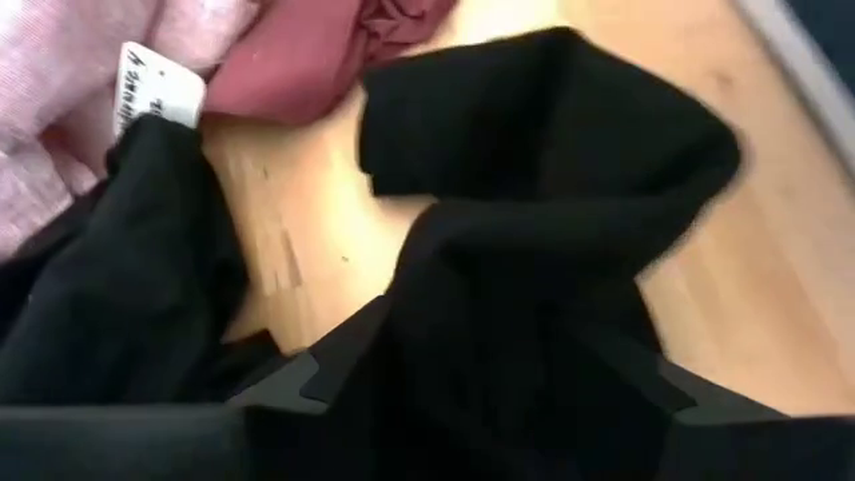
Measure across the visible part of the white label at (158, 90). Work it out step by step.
True size ≈ 3.8 cm
Endpoints: (115, 90), (205, 90)
Size in pixels = 205 - 115 = 90 px
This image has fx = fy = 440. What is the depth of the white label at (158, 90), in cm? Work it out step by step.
Distance = focal length * true size / size in pixels = 440 * 3.8 / 90 = 18.6 cm
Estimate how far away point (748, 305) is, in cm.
17.8
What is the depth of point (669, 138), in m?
0.11
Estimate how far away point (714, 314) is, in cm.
17.8
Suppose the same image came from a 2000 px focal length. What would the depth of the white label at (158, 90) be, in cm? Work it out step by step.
Distance = focal length * true size / size in pixels = 2000 * 3.8 / 90 = 84.4 cm
